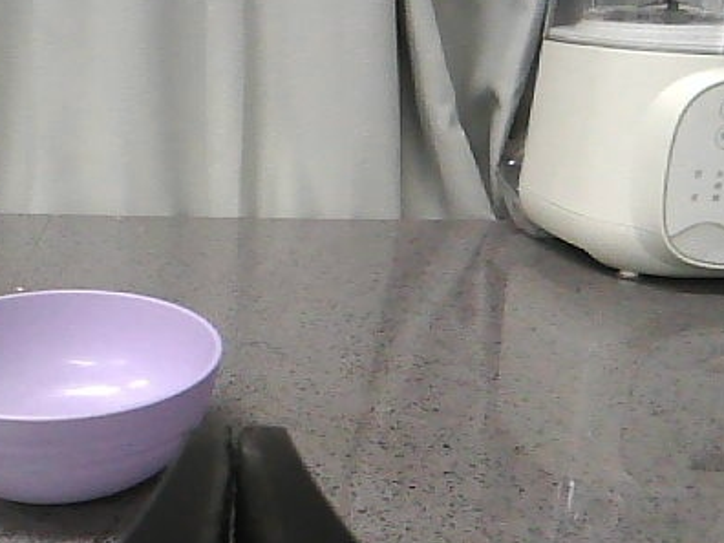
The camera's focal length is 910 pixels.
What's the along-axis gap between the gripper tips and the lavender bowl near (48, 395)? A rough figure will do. Approximately 28 cm
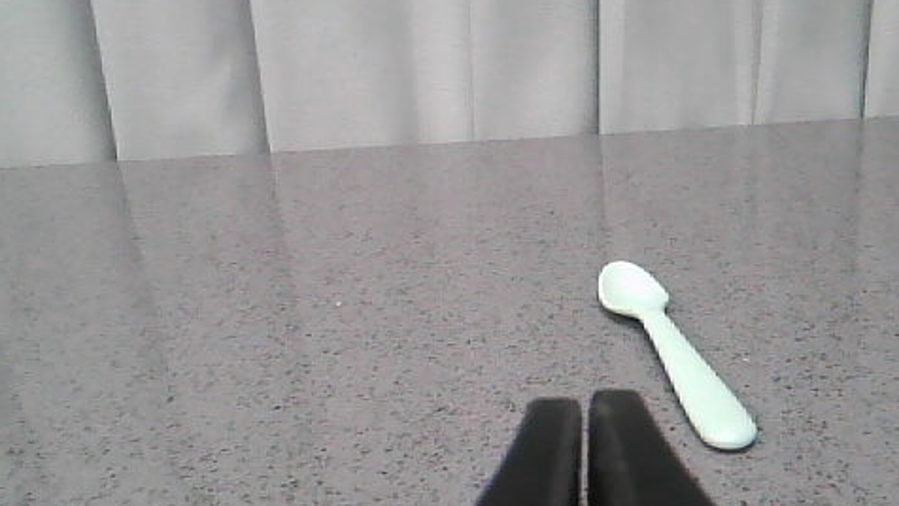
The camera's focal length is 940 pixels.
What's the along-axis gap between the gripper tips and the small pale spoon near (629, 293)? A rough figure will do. Approximately 31 cm
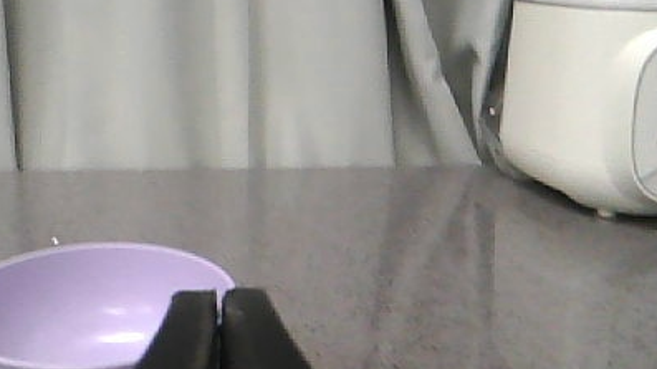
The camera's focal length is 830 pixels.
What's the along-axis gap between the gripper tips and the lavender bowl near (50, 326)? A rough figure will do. Approximately 27 cm
